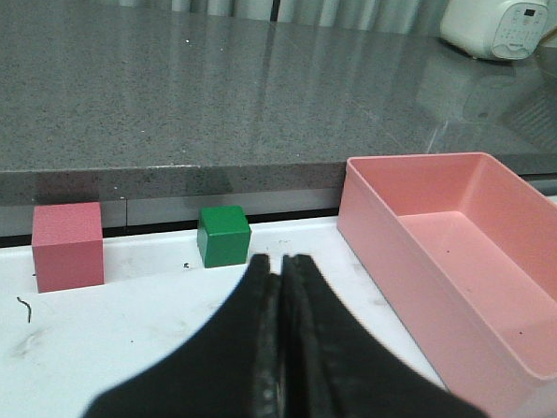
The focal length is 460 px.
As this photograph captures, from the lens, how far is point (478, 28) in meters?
1.073

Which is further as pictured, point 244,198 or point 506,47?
point 506,47

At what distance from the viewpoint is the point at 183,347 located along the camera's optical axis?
0.076 m

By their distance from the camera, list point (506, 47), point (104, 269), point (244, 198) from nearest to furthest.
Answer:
1. point (104, 269)
2. point (244, 198)
3. point (506, 47)

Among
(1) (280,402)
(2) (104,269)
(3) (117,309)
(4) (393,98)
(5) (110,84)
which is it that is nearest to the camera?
(1) (280,402)

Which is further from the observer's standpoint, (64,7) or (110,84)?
(64,7)

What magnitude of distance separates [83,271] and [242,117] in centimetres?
29.0

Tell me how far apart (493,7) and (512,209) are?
25.55 inches

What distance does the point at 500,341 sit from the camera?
14.57 inches

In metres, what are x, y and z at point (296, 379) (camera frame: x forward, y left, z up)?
(0.086, -0.003, -0.031)

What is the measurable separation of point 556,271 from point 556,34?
120.8 centimetres

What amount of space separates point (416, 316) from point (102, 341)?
0.301 meters

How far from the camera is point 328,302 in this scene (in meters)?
0.095

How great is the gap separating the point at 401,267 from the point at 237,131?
266 millimetres

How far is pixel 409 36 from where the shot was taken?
120.0 centimetres

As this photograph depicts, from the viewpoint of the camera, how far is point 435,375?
45.3 cm

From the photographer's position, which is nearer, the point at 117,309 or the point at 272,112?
the point at 117,309

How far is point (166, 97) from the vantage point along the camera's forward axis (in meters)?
0.635

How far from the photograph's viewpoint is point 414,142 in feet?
2.176

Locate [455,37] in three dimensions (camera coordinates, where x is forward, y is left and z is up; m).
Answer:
(1.133, -0.446, 0.431)

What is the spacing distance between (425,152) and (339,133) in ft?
0.406

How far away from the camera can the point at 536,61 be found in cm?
122.6

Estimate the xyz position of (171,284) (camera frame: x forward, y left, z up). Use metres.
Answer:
(0.492, 0.113, -0.079)
